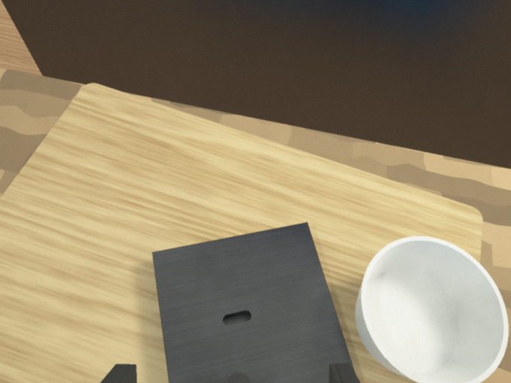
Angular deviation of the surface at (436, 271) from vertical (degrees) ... 12 deg
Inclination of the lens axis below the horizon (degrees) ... 62 deg
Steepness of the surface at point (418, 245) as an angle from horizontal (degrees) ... 78 deg
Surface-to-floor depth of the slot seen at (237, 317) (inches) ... 0.6in
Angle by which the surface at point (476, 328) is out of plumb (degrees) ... 12 deg
